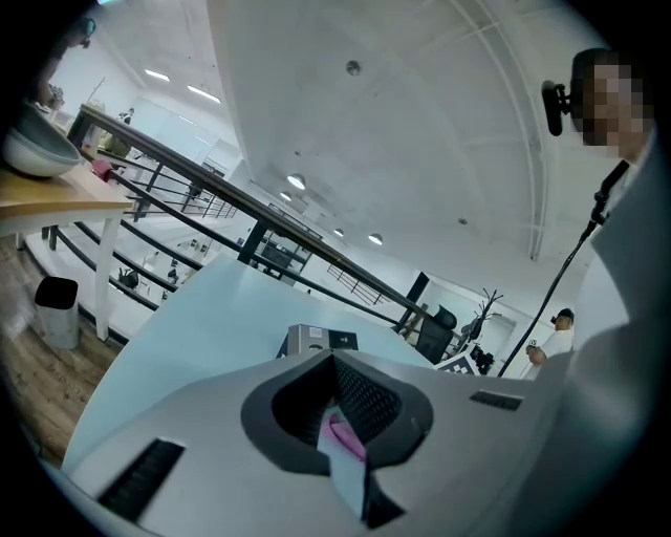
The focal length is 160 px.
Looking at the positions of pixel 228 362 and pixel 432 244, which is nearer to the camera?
pixel 228 362

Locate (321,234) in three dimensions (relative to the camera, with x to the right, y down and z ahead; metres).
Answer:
(-0.699, -1.622, 7.432)

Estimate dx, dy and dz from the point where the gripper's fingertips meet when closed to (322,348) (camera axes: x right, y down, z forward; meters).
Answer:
(-0.030, 0.078, 0.133)

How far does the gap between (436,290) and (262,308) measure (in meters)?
6.353

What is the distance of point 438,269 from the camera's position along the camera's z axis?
4347 mm

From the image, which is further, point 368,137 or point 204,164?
point 204,164

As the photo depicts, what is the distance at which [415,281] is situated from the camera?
5.392 meters

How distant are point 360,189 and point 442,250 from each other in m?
2.717

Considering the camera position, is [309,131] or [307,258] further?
[307,258]

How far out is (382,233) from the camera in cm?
498.7

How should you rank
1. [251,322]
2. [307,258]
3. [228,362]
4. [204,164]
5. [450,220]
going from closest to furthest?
[228,362] → [251,322] → [450,220] → [204,164] → [307,258]

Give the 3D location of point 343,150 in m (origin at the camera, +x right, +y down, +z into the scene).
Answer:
(0.163, -2.621, 3.043)

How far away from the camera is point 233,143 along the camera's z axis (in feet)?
11.532

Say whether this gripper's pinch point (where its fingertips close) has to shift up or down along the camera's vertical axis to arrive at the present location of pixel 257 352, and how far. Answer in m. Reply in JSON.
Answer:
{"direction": "down", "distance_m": 0.105}

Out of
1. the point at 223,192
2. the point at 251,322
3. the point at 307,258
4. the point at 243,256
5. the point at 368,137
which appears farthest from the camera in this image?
the point at 307,258

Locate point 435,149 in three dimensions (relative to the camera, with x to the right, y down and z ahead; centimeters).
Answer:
(159.7, -191.1, 193.8)

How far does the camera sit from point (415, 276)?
5.304m

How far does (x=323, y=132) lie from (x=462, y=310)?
21.324 feet

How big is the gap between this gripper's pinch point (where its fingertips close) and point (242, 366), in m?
0.214

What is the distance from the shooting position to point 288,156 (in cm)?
395.0

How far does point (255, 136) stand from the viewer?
2693 millimetres

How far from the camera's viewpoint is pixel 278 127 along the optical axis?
2797mm

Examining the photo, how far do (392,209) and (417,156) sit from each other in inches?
62.80

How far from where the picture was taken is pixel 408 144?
214.8 cm

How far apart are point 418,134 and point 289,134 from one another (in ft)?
9.666

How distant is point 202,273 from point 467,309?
250.02 inches

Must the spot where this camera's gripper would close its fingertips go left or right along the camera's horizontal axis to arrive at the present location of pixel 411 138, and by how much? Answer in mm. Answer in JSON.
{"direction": "right", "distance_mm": 1236}
